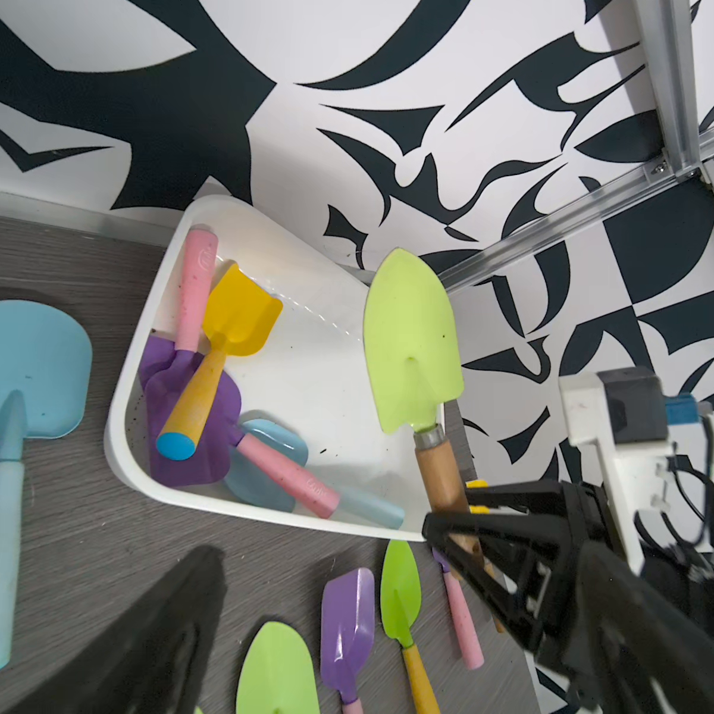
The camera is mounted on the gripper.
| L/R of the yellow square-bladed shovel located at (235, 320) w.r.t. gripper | Left. |
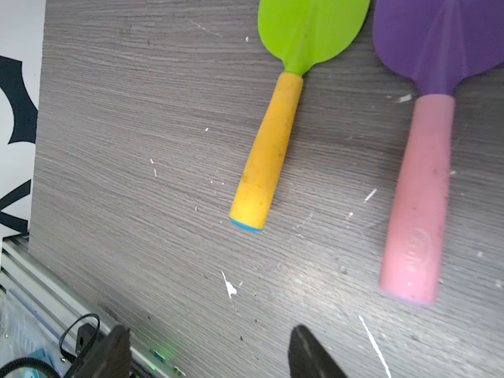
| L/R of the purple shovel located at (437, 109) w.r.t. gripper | Right. |
